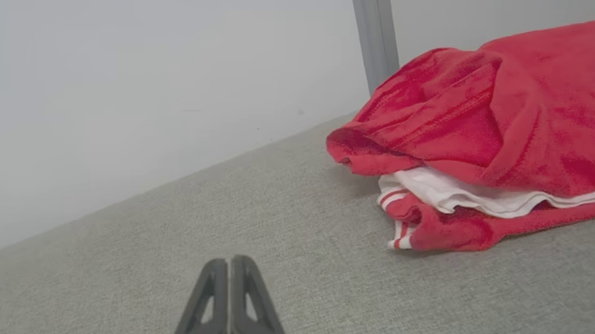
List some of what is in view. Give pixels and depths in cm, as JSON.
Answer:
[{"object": "garment", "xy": [533, 125], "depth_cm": 24.7}]

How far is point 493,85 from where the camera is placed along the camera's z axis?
27.2 cm

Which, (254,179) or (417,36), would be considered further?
(417,36)

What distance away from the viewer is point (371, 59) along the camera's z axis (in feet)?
2.121

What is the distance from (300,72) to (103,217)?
35.2cm

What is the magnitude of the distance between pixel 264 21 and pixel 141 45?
6.67 inches

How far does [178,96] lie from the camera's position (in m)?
0.569

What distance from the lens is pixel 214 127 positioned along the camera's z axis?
60.1 centimetres

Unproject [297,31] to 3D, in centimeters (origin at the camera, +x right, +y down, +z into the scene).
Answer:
(-0.3, -18.8, 58.6)

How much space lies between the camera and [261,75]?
595 millimetres

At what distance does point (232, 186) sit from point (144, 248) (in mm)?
97

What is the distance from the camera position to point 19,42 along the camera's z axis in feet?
1.578

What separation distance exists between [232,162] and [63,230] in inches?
7.83

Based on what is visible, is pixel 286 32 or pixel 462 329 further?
pixel 286 32

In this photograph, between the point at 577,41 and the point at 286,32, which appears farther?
the point at 286,32

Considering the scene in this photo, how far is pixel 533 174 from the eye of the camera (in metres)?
0.241

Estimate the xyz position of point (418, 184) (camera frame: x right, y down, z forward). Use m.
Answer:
(0.072, 0.011, 0.265)

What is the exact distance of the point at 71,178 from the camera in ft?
1.851
